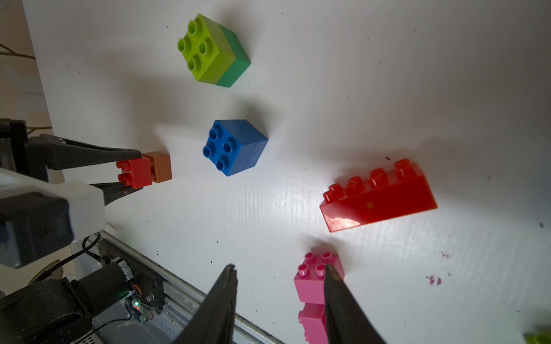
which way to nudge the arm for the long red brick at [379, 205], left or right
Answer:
right
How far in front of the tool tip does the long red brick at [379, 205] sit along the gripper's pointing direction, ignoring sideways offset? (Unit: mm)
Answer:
33
